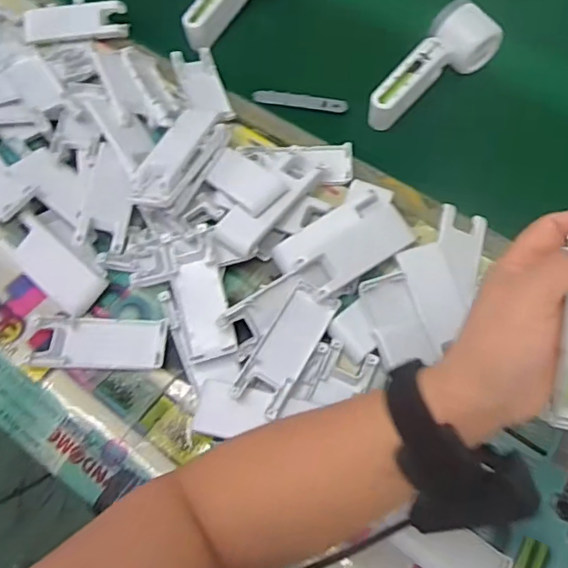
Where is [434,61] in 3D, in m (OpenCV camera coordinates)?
(0.148, -0.220, 0.532)

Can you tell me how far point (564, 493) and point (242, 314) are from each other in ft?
0.882

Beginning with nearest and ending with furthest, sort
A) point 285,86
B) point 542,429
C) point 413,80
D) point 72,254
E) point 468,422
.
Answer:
1. point 468,422
2. point 542,429
3. point 72,254
4. point 413,80
5. point 285,86

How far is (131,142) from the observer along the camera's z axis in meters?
0.491

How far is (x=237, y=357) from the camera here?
44.3 centimetres

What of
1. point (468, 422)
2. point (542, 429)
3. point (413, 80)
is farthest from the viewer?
point (413, 80)

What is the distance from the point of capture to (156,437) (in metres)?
0.431

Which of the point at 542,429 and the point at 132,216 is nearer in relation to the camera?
the point at 542,429

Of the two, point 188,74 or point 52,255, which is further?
point 188,74

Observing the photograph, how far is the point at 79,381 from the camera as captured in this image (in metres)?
0.446

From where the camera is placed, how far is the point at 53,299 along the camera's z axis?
0.472 metres

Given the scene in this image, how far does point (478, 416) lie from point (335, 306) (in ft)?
0.575

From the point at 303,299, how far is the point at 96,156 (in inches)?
8.88

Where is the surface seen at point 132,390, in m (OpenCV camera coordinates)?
(-0.115, 0.080, 0.447)

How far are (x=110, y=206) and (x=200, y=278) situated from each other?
10.2 centimetres

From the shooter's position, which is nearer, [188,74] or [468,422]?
[468,422]

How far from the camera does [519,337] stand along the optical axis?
0.896 ft

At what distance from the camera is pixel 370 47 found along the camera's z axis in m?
0.698

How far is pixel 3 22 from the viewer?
60.2cm

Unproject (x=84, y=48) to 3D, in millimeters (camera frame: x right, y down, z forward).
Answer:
(-203, -240, 565)

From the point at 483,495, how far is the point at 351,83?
52.8 centimetres

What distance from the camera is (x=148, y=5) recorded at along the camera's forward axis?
0.790m

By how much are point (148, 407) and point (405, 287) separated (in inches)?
8.58
